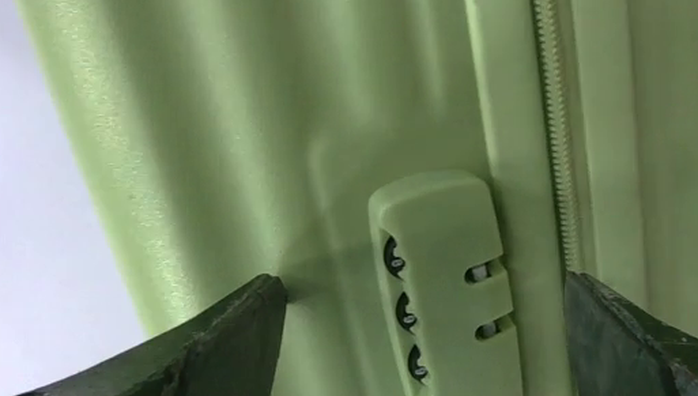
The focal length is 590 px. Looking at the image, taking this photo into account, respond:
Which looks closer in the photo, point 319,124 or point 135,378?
point 135,378

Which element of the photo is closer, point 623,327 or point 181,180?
point 623,327

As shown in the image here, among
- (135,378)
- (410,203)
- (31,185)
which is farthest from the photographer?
(31,185)

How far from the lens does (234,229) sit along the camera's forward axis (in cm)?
14.7

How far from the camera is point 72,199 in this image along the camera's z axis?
60.8 cm

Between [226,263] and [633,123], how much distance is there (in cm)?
10.9

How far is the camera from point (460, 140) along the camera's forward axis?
141 millimetres

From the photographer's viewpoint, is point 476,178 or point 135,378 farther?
point 476,178

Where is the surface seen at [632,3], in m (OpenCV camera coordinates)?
(0.071, -0.049, 0.142)

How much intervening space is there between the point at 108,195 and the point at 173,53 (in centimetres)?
3.9

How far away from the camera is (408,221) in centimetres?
13.7

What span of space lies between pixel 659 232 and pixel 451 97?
76mm

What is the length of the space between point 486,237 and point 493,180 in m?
0.014

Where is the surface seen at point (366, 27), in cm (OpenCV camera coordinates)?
(0.4, -3.8, 13.4)

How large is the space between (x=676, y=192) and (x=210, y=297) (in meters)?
0.131

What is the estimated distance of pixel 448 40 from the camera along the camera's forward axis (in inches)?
5.30

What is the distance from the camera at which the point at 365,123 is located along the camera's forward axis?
14.0 centimetres

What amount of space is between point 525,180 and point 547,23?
0.037m

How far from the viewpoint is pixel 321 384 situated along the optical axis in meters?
0.160

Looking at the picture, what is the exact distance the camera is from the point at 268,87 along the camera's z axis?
0.138 meters

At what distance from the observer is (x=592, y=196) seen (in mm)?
145

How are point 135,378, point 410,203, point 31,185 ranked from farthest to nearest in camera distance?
point 31,185, point 410,203, point 135,378

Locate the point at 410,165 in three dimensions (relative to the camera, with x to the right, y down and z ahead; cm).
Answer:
(1.5, -0.8, 14.2)
